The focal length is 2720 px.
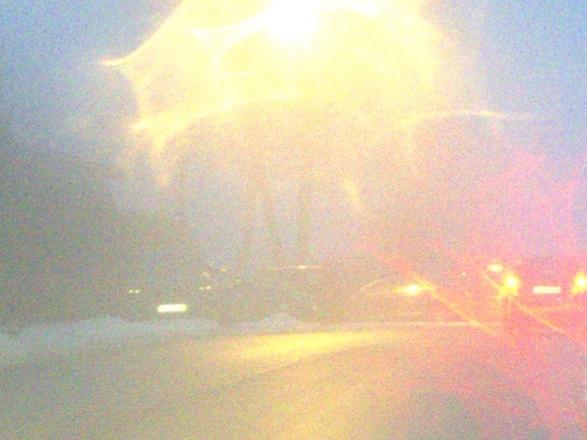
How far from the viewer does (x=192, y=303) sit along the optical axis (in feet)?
165

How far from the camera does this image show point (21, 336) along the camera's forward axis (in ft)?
108

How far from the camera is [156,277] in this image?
50750 mm

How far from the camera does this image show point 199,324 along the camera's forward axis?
5027cm

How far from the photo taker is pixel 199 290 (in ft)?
165

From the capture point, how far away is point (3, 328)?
1305 inches

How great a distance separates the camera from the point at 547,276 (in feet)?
162
